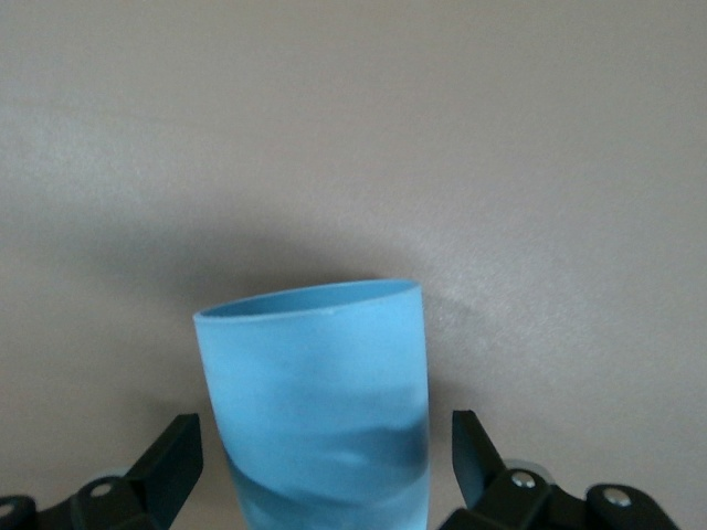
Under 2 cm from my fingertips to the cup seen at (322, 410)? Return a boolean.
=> false
